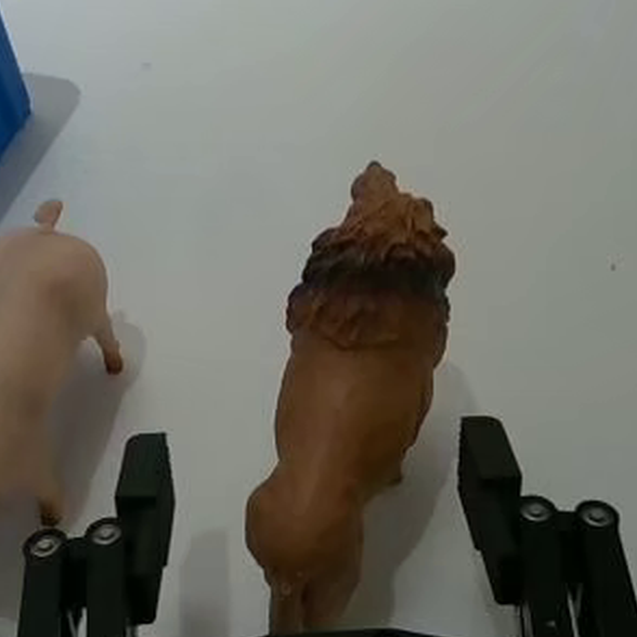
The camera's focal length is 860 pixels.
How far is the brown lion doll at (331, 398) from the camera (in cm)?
17.6
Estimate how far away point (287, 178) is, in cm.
28.4
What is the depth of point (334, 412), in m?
0.162
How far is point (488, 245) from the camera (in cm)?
25.7
